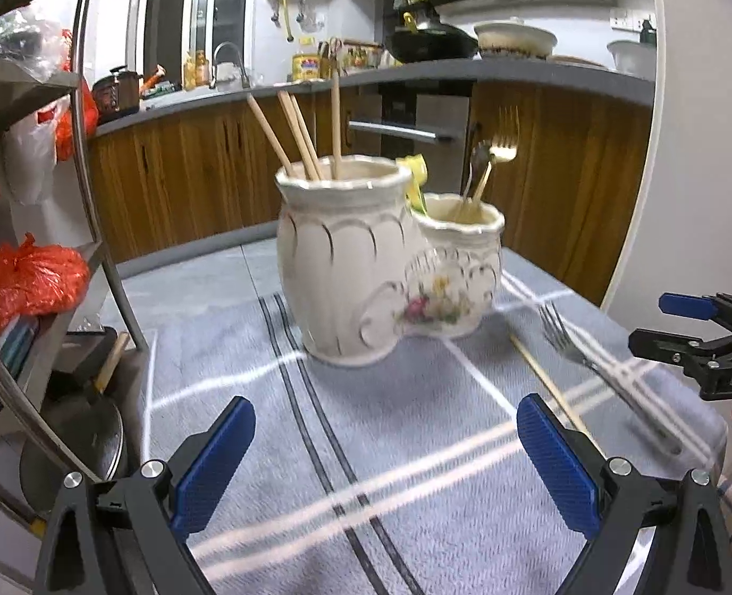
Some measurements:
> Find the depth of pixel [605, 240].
41.0cm
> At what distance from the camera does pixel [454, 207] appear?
26.3cm
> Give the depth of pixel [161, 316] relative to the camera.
112.0cm
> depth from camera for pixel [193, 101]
110.5cm
